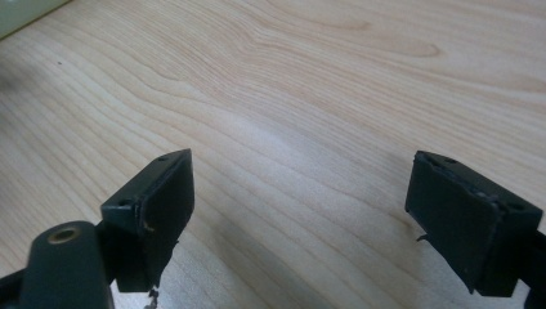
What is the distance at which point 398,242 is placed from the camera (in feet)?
0.33

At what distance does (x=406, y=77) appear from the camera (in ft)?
0.46

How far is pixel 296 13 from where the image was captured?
7.07 inches

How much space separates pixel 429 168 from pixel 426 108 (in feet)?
0.20

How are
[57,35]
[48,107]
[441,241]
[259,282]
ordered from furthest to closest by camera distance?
[57,35] → [48,107] → [259,282] → [441,241]

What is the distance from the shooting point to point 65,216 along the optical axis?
0.12 meters

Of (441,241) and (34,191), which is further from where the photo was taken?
(34,191)

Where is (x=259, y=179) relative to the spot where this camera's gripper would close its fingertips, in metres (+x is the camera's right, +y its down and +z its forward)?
(-0.014, 0.004, 0.009)

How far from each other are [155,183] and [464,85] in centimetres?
14.4

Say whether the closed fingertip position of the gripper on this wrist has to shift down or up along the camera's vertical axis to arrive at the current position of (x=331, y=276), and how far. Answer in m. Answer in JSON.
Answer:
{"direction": "down", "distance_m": 0.036}

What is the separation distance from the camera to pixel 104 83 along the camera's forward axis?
16.5cm

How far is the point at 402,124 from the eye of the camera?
127 mm

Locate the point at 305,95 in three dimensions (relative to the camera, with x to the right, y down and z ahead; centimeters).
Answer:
(1.7, -3.0, 14.3)

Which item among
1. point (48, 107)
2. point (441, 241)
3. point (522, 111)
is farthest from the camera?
point (48, 107)

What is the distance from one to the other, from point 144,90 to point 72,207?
0.07 m

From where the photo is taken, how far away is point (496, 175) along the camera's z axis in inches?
4.31

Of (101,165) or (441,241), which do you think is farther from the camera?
(101,165)

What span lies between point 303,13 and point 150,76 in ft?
0.34

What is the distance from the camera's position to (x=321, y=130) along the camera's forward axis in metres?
0.13

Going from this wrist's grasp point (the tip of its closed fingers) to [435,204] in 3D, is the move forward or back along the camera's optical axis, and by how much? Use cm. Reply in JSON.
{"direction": "back", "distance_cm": 3.3}

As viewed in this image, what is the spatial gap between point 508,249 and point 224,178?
0.10 m

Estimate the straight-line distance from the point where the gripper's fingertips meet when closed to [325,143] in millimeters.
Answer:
24

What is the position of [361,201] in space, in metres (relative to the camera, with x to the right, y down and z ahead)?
(0.035, 0.019, 0.111)

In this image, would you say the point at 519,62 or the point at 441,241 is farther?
the point at 519,62

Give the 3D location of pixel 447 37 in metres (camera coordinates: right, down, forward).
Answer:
(0.096, -0.064, 0.153)

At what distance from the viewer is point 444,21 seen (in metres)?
0.16
